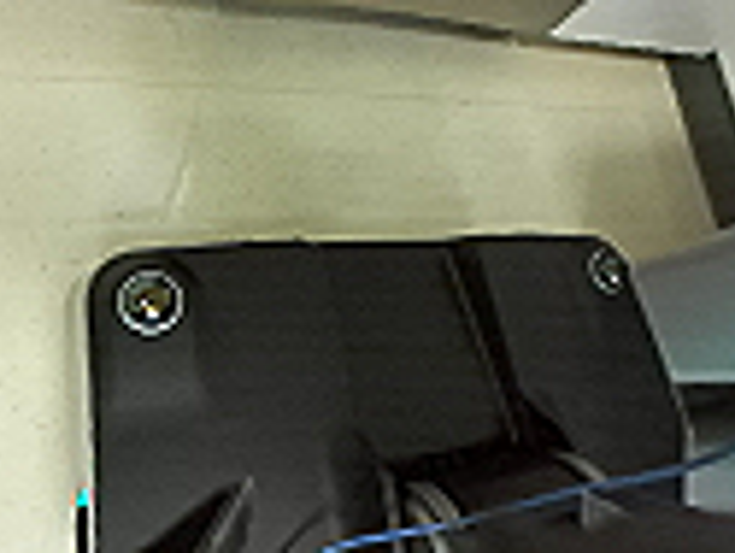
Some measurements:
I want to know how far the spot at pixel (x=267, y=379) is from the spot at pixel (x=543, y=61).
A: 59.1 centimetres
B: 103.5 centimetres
B
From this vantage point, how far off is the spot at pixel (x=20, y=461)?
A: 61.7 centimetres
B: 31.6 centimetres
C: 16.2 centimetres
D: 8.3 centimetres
A
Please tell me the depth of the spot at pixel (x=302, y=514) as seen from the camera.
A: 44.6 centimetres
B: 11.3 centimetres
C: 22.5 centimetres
A
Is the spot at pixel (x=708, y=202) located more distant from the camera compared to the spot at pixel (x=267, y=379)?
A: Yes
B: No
A
